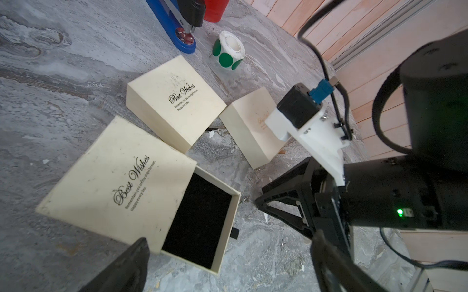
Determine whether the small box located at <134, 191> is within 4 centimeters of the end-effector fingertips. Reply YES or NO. NO
